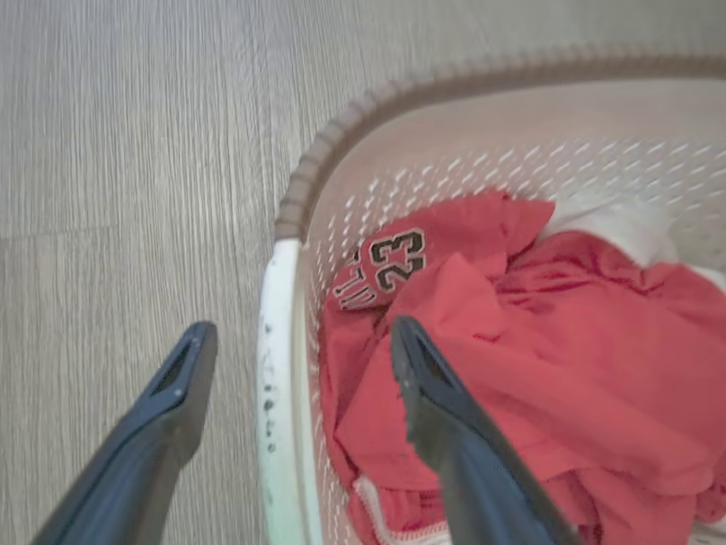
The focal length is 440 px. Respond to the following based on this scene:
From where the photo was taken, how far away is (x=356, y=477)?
0.791ft

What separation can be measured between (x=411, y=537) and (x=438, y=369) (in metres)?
0.169

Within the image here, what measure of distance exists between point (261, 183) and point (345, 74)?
0.376ft

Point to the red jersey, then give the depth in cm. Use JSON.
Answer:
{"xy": [570, 387], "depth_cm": 22.3}

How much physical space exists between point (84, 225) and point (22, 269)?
5.3cm

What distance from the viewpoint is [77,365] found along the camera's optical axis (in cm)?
27.1

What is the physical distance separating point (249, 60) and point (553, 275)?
0.275 m

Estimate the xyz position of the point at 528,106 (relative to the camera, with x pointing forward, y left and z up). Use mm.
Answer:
(203, -74, 75)

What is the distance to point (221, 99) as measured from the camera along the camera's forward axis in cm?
33.0

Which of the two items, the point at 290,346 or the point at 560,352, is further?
the point at 560,352

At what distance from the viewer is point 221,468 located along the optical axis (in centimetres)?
27.2

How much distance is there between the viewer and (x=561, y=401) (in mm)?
222

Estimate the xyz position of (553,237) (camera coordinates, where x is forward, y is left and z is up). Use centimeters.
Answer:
(27.4, -11.3, 2.1)

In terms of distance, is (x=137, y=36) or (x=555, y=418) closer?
(x=555, y=418)

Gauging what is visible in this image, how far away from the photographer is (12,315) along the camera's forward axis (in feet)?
0.895

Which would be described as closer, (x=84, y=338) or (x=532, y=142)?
(x=532, y=142)

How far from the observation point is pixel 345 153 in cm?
17.1

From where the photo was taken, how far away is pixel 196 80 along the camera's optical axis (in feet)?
1.087
